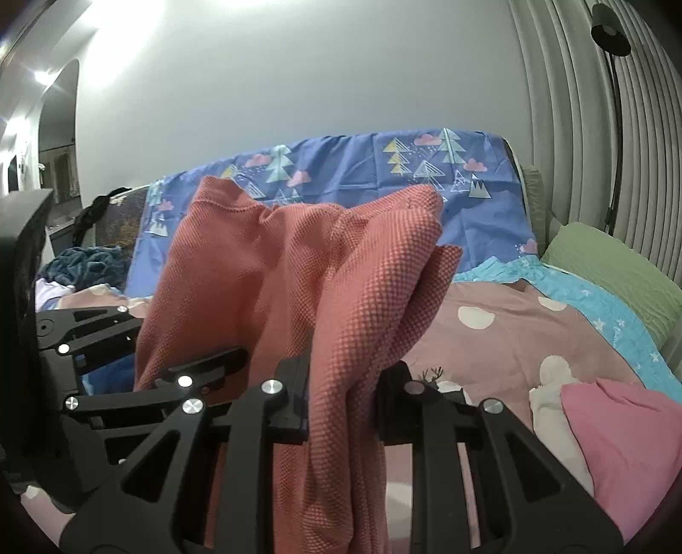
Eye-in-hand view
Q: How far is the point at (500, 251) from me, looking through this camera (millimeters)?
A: Depth: 672 mm.
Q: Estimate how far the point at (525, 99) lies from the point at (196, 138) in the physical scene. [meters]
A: I'd say 1.540 m.
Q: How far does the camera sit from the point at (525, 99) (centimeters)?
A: Depth: 79.5 cm.
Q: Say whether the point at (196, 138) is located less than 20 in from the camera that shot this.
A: no
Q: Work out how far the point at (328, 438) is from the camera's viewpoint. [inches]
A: 2.6 in, roughly.
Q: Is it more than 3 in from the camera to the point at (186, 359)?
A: yes
